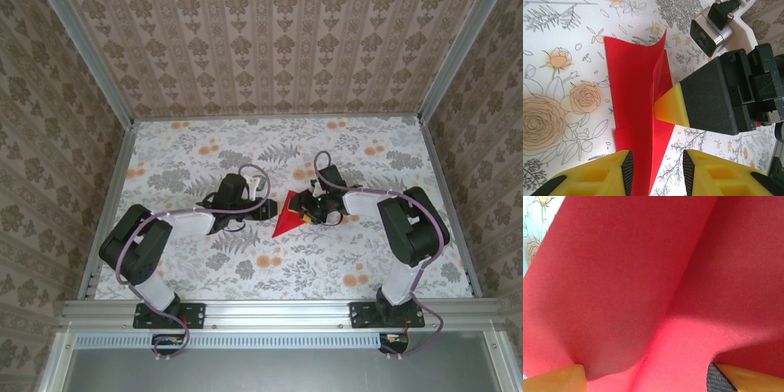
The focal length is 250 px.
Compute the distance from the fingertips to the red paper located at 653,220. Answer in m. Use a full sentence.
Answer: From the fingertips, the distance to the red paper located at 653,220 comes to 0.056 metres.
